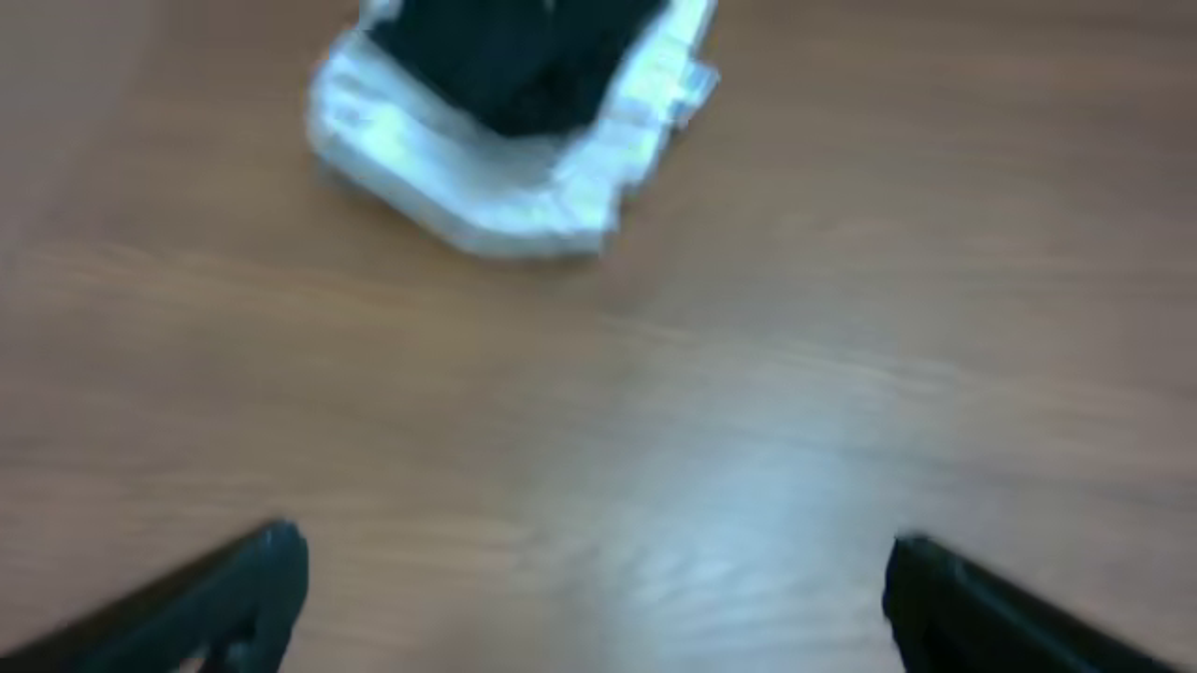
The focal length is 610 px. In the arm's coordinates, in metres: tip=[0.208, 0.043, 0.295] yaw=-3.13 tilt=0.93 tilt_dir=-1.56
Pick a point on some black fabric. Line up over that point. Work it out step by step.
Black fabric: pixel (517, 58)
Where the gripper would land: (591, 621)
Offset right in the image ≈ -0.054 m
Offset up in the image ≈ 0.326 m
Image right, in the arm's axes = (cos(yaw), sin(yaw)) = (cos(-3.13), sin(-3.13)) = (-1.000, -0.012)
Image up, in the arm's axes = (-sin(yaw), cos(yaw)) = (0.012, -1.000)
Move = offset right · image right + offset up · image up = -0.054 · (-1.000, -0.012) + 0.326 · (0.012, -1.000) = (0.058, -0.325) m
New position = tip + move = (0.208, 0.043) + (0.058, -0.325) = (0.266, -0.282) m
Length of the move = √(0.058² + (-0.325)²) = 0.330 m
Already lined up (within 0.02 m)? 0.330 ≥ 0.02, so no
